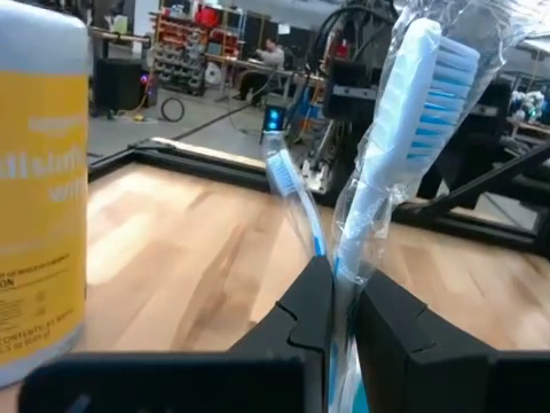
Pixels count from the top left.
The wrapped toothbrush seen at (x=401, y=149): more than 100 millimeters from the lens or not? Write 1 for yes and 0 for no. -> 0
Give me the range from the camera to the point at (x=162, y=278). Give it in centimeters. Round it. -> About 38 centimeters from the camera.
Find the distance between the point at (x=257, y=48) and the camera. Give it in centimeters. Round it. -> Approximately 401 centimeters.
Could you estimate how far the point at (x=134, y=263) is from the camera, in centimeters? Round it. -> The camera is 40 centimeters from the point at (x=134, y=263).
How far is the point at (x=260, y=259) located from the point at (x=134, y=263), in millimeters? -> Estimated: 137 millimeters.
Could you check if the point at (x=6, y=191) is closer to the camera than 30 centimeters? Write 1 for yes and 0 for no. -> 1
